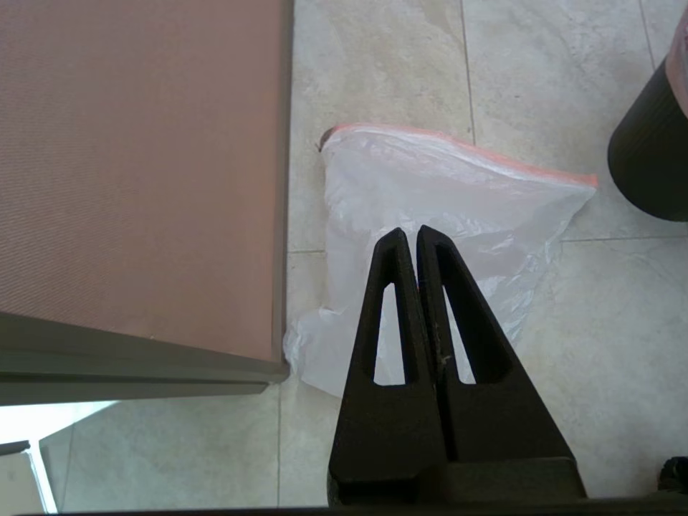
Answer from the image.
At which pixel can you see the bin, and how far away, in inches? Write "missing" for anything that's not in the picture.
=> (668, 172), 23 inches
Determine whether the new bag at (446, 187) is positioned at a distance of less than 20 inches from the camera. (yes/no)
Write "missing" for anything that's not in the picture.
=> no
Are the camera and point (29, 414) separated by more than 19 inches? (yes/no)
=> yes
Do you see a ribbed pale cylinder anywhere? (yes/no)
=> no
